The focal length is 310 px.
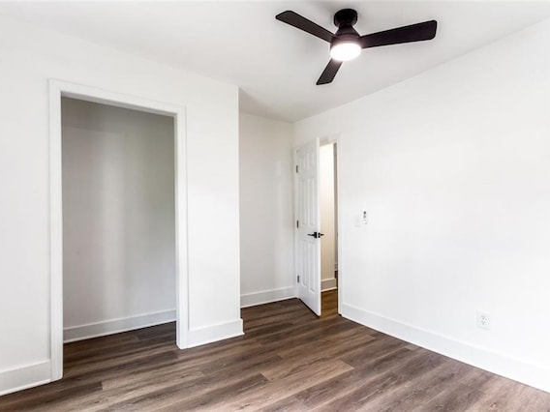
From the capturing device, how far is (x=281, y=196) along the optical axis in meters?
4.36

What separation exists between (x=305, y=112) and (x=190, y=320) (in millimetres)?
2772

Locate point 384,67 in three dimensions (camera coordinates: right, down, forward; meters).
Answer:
(0.98, -1.23, 2.67)

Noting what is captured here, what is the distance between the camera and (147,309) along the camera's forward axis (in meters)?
3.44

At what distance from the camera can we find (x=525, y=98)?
6.93 feet

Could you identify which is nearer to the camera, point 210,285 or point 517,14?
point 517,14

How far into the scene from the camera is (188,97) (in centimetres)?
288

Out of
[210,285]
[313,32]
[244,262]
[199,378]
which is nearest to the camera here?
[313,32]

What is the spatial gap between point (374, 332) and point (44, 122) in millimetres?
3374

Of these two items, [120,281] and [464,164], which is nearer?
[464,164]

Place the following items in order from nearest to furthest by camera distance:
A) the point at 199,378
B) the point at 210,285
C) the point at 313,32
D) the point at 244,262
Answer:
the point at 313,32 → the point at 199,378 → the point at 210,285 → the point at 244,262

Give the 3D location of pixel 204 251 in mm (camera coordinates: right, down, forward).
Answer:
(-661, 435, 2934)

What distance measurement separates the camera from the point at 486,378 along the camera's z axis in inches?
85.4

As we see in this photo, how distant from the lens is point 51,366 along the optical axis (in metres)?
2.27

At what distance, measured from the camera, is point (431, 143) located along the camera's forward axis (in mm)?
2700

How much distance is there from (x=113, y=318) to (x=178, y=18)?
9.43 feet

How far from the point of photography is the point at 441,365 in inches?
93.9

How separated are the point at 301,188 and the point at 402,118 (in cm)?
164

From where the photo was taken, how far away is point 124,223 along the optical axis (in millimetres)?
3356

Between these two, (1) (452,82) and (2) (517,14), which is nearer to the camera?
(2) (517,14)

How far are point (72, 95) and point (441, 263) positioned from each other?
3308 millimetres

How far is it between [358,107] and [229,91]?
144 cm

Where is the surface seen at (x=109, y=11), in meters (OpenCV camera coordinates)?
(-1.06, -1.25, 2.01)
